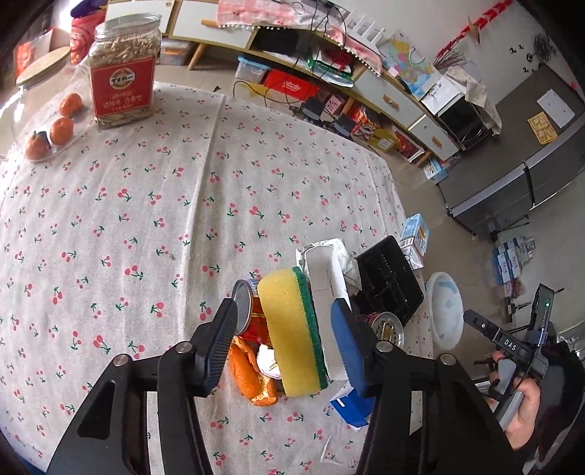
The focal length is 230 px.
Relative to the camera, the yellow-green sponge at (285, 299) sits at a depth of 12.8 cm.
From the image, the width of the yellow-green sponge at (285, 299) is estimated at 2.9 cm.
